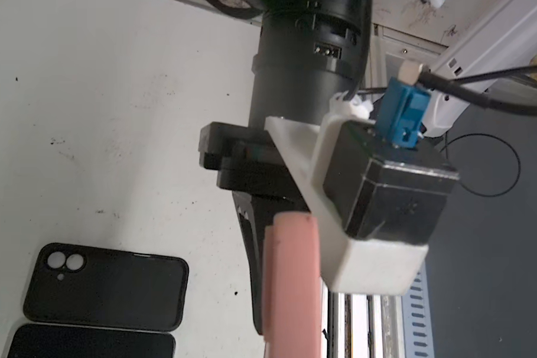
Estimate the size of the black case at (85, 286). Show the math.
Real size ~ 15.2 cm
Opposite edges: (31, 280), (184, 297)
Apparent size = sqrt((184 - 31)**2 + (297 - 280)**2) = 154 px
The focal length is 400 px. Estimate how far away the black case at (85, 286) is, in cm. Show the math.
Depth = focal length * real size / apparent size = 400 * 15.2 / 154 = 39.5 cm
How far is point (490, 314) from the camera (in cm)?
54.3
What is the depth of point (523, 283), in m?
0.582
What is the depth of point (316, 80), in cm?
19.9
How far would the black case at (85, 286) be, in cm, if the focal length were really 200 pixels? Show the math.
Depth = focal length * real size / apparent size = 200 * 15.2 / 154 = 19.7 cm
